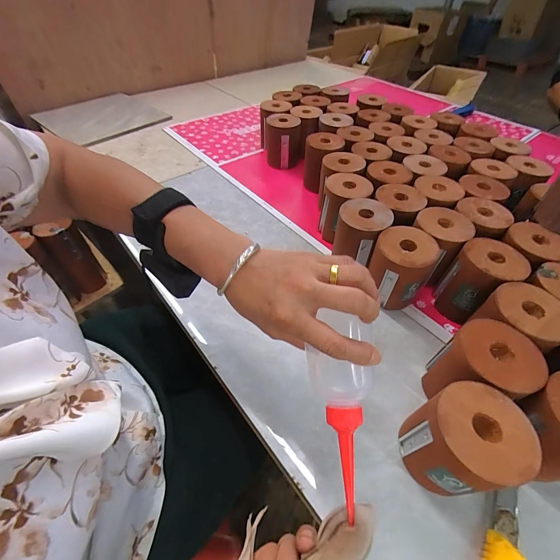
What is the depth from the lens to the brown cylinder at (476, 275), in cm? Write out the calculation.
Edge pixels: (436, 310), (520, 252)
True span across the line of sight ≈ 14.6 cm
Span in pixels = √((520 − 436)² + (310 − 252)²) = 102 px
Focal length ≈ 290 px
Depth = focal length × true span ÷ span in pixels = 290 × 14.6 ÷ 102 = 41.5 cm
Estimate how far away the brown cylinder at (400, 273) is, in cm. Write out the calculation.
Edge pixels: (431, 236), (382, 308)
True span across the line of sight ≈ 12.8 cm
Span in pixels = √((431 − 382)² + (308 − 236)²) = 87 px
Depth = focal length × true span ÷ span in pixels = 290 × 12.8 ÷ 87 = 42.7 cm
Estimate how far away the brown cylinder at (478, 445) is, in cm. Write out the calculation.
Edge pixels: (398, 443), (540, 443)
True span across the line of sight ≈ 13.6 cm
Span in pixels = 540 − 398 = 142 px
Depth = focal length × true span ÷ span in pixels = 290 × 13.6 ÷ 142 = 27.8 cm
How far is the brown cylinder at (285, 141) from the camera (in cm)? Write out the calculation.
Edge pixels: (282, 113), (282, 169)
True span across the line of sight ≈ 13.4 cm
Span in pixels = 169 − 113 = 56 px
Depth = focal length × true span ÷ span in pixels = 290 × 13.4 ÷ 56 = 69.4 cm
